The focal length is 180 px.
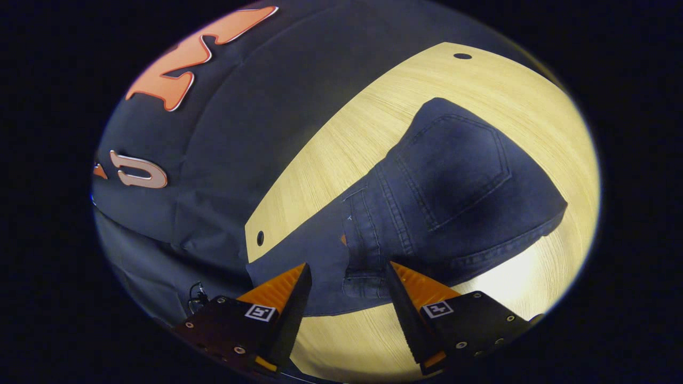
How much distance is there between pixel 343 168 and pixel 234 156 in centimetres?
29.8

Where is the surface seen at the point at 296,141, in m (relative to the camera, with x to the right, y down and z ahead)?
(-0.126, -0.168, 0.425)

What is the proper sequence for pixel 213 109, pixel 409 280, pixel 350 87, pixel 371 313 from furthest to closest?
pixel 350 87 > pixel 213 109 > pixel 371 313 > pixel 409 280

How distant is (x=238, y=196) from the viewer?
50.6cm

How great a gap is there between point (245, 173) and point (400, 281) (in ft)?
1.610

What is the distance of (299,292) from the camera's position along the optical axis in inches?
4.04

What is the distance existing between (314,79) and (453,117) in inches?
12.32

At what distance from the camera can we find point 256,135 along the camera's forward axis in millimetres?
356

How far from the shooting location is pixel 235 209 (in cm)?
55.6

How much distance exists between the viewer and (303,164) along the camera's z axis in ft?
1.384

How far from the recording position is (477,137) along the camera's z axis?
0.105 metres

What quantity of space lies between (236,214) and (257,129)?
1.381ft

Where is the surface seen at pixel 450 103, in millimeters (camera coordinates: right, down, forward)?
(122, -121, 137)

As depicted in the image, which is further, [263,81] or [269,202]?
[269,202]

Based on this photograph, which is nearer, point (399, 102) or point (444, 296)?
point (444, 296)

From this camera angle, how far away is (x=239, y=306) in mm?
61

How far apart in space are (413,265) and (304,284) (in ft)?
0.318

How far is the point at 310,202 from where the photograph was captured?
35.6 centimetres

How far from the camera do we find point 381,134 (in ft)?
0.946

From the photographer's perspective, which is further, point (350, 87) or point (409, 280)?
point (350, 87)

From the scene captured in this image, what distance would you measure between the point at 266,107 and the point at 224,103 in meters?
0.102

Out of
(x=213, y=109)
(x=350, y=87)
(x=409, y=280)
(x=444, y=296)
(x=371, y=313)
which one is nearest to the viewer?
(x=444, y=296)

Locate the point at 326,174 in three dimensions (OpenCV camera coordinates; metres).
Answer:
(-0.035, -0.053, 0.350)
